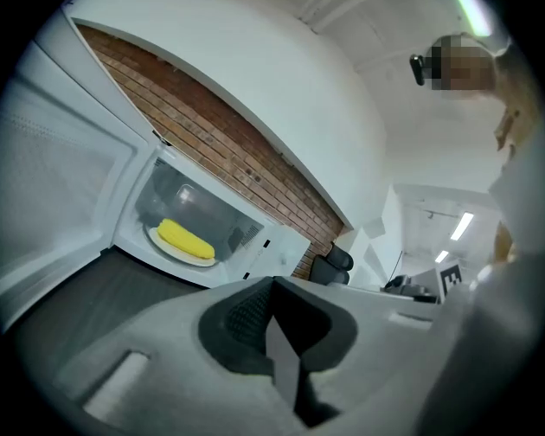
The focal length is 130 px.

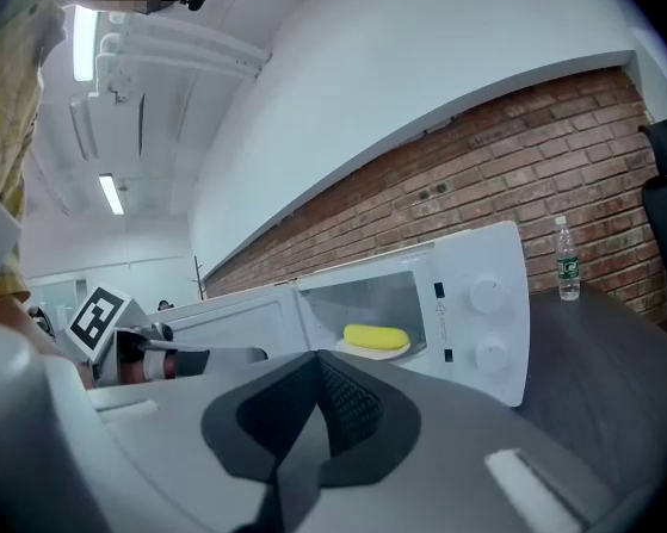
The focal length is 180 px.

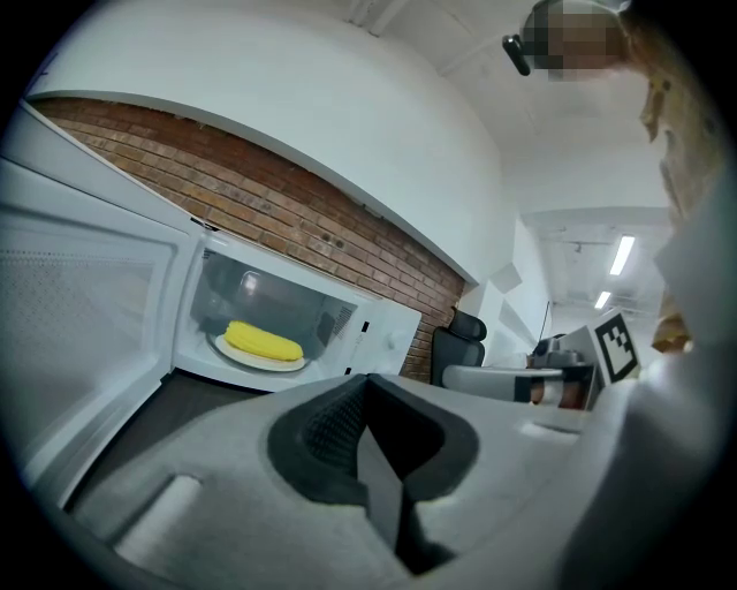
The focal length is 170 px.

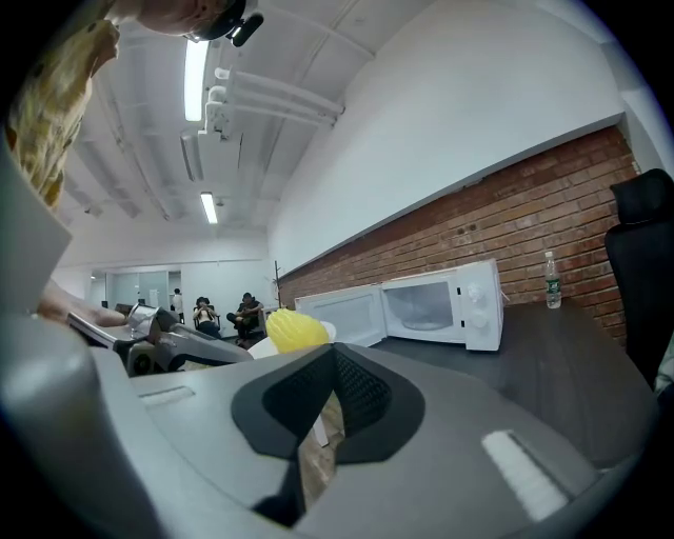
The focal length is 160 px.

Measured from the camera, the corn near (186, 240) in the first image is 284 millimetres away.
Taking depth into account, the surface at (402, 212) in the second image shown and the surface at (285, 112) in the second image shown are 923 millimetres apart.
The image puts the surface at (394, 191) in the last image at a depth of 962 millimetres.
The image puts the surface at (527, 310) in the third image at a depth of 1411 millimetres.
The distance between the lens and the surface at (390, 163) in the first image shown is 1267 millimetres.
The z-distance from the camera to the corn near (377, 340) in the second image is 362 millimetres.
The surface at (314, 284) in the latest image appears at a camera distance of 2343 millimetres.
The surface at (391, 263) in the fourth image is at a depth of 1195 millimetres.
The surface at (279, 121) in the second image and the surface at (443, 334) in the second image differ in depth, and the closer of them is the surface at (443, 334) in the second image.
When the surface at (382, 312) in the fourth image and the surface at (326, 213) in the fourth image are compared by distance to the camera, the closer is the surface at (382, 312) in the fourth image.
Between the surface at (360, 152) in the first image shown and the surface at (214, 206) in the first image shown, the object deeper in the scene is the surface at (360, 152) in the first image shown.
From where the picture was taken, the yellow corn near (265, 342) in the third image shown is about 299 millimetres away.
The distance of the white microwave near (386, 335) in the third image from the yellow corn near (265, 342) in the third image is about 237 millimetres.
